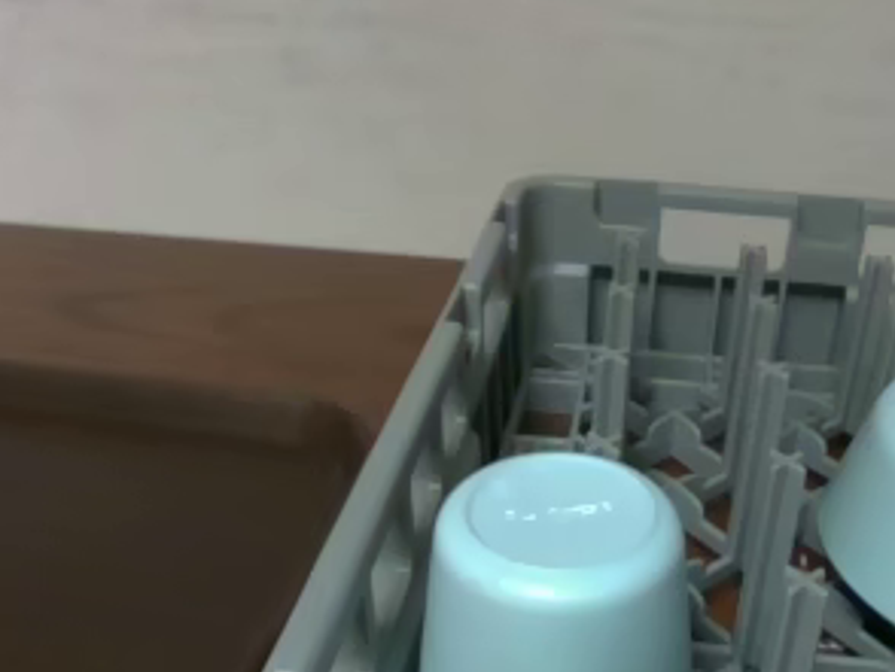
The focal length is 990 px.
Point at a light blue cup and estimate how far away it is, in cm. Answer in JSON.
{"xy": [558, 606], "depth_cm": 20.7}
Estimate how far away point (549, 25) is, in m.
0.553
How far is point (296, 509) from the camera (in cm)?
39.4
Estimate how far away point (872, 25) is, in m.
0.538
